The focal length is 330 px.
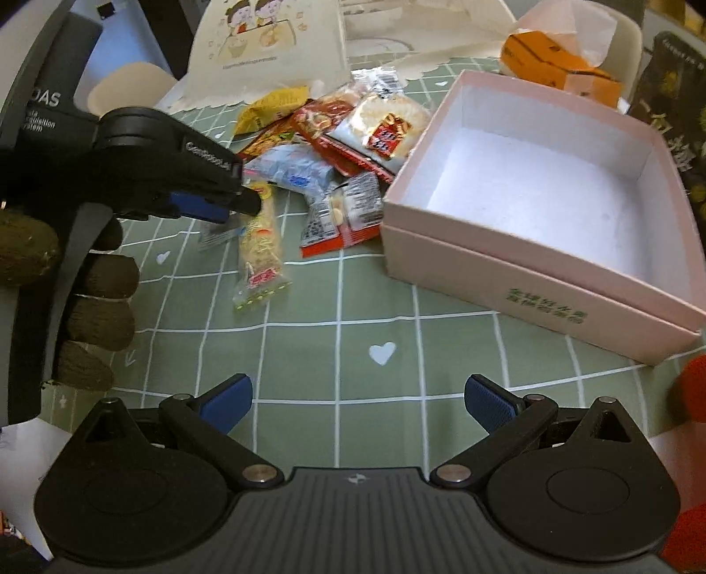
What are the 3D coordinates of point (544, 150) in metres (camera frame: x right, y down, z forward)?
(0.181, -0.143, 0.257)

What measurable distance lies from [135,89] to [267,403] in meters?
1.17

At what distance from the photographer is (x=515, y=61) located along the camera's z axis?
0.29m

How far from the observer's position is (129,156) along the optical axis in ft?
0.37

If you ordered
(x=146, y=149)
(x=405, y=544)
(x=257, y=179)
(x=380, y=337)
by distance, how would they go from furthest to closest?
(x=257, y=179)
(x=380, y=337)
(x=146, y=149)
(x=405, y=544)

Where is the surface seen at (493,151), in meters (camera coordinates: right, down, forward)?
(0.124, -0.135, 0.262)

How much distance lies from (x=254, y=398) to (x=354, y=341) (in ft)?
0.23

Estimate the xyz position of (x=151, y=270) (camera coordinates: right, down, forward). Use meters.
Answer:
(-0.188, -0.026, 0.256)

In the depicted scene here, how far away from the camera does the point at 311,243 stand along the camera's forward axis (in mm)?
236

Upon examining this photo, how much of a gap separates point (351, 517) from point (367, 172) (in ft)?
0.78

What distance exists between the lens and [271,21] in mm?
334

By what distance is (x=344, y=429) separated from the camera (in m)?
0.17

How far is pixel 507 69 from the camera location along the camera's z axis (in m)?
0.32

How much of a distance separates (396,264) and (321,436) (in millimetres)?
109

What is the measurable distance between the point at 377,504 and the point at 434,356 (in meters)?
0.14

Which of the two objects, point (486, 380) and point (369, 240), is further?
point (369, 240)

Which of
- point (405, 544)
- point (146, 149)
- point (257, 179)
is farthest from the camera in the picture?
point (257, 179)

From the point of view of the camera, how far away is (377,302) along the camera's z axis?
0.675 ft

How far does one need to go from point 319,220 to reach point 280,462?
6.45 inches

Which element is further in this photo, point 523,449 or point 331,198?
point 331,198

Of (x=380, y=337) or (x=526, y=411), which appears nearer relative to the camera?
(x=526, y=411)

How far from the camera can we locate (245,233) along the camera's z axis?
0.749 ft

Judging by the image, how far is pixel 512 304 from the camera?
176mm
